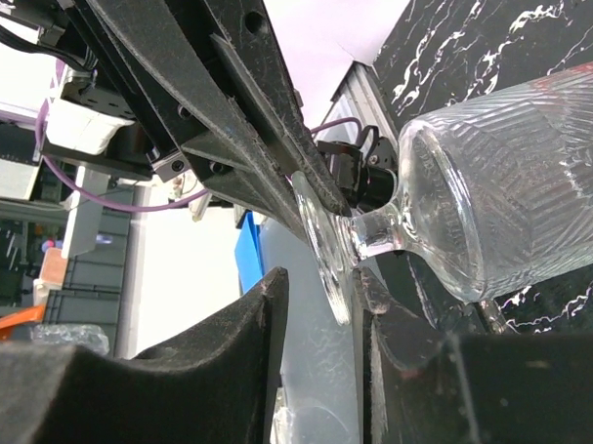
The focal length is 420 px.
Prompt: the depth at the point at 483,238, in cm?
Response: Approximately 12.2 cm.

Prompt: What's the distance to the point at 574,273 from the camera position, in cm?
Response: Approximately 35.8 cm.

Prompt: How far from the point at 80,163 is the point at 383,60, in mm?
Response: Approximately 499 mm.

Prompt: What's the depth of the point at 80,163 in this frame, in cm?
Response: Approximately 49.2 cm.

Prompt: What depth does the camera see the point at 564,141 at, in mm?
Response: Approximately 130 mm.

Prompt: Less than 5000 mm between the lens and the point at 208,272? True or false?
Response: True.

